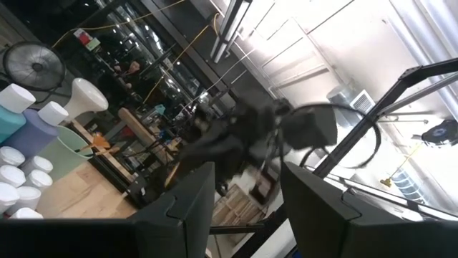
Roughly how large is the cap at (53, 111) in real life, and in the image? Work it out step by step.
Real size: about 2.9 cm
Edge pixels: (44, 121), (60, 105)
Size in the image = sqrt((60 - 44)^2 + (121 - 105)^2) = 23 px
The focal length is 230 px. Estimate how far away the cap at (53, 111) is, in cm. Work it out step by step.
Depth = focal length * real size / size in the image = 230 * 2.9 / 23 = 29.0 cm
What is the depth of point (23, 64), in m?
2.561
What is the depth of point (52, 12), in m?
3.844
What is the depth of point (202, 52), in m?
4.553
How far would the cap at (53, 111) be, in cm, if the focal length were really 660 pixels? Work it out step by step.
Depth = focal length * real size / size in the image = 660 * 2.9 / 23 = 83.2 cm
